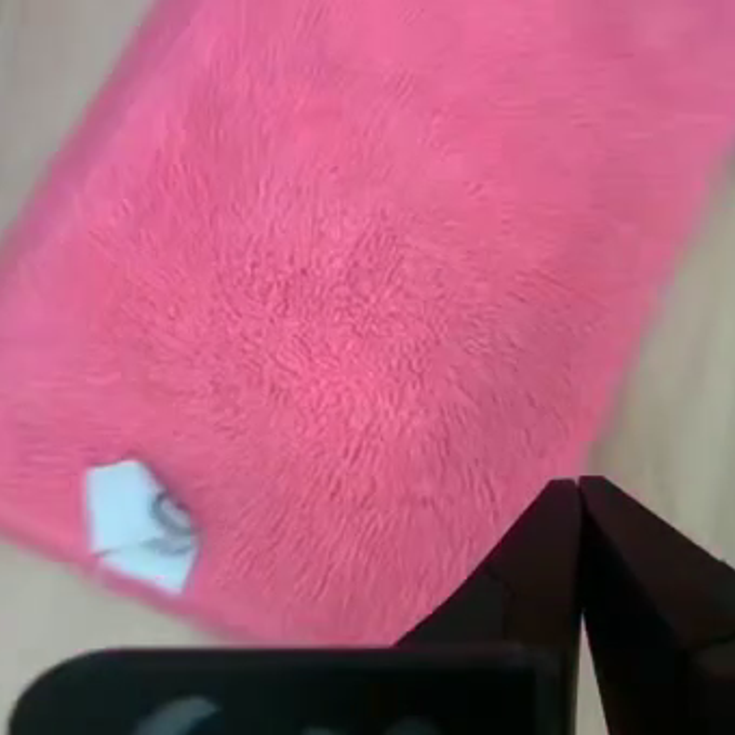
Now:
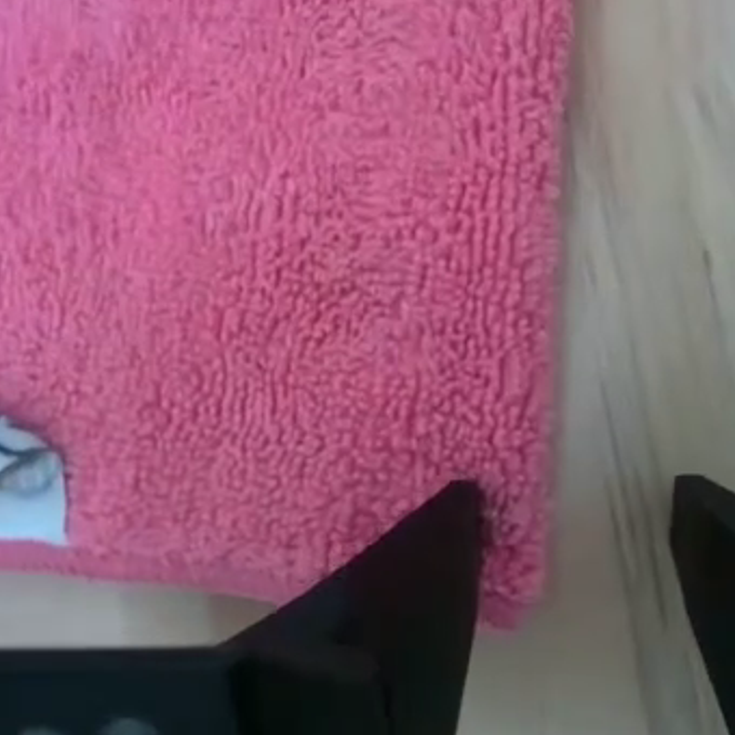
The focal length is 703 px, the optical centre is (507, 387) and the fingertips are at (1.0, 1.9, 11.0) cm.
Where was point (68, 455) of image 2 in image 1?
[204, 539]
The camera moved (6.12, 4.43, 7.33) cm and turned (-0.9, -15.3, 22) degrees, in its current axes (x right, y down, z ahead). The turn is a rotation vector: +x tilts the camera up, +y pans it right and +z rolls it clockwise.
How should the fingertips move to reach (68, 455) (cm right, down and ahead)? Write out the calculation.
Match in image 1: (204, 539)
Lens distortion: small
With the camera's turn undone = (204, 539) rotated by (0.9, 15.3, -22) degrees = (474, 580)
Shift in x = 474 - 68 = 406 px
Pixels from centre = 474 - 507 = -33 px
Depth = (focal length * move right - pixels from centre * move ahead) / shift = (703 * 6.12 - (-33) * 7.33) / 406 = (4302.36 - (-241.89)) / 406 = 4544.25 / 406 = 11.2 cm
Right of the camera = (x - centre x) * depth / focal length = (68 - 507) * 11.2 / 703 = -7.0 cm
Down from the camera = (y - centre y) * depth / focal length = (455 - 387) * 11.2 / 703 = 1.1 cm
Offset = (right, down, depth) - fingertips = (-7.0, 1.1, 11.2) - (1.0, 1.9, 11.0) = (-8.0, -0.8, 0.2) cm
Is that point where the fingertips would close? no
